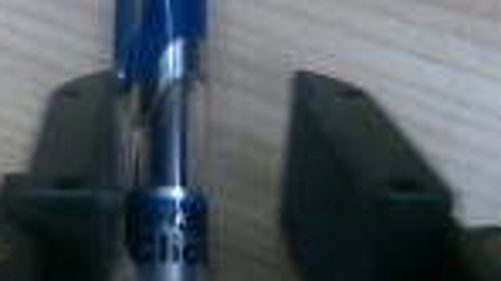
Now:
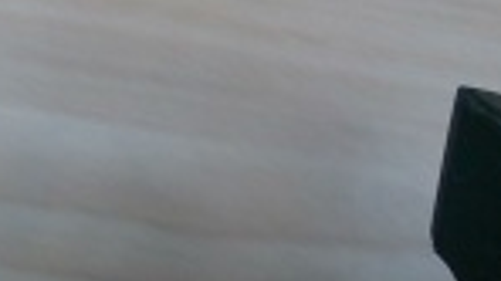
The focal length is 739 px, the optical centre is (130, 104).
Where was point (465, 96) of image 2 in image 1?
on the gripper
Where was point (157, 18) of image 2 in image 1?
out of view
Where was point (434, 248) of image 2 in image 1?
on the gripper
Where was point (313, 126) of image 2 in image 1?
out of view
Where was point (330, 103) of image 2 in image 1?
out of view
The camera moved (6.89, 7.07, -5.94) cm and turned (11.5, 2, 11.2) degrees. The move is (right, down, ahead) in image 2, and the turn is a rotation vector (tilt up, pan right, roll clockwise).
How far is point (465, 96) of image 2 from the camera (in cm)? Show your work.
Same point in image 1: it moves with the camera, so can't triangulate
Depth: about 9.3 cm
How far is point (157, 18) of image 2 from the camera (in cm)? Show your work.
Same point in image 1: out of view, so can't triangulate
Depth: about 15.3 cm
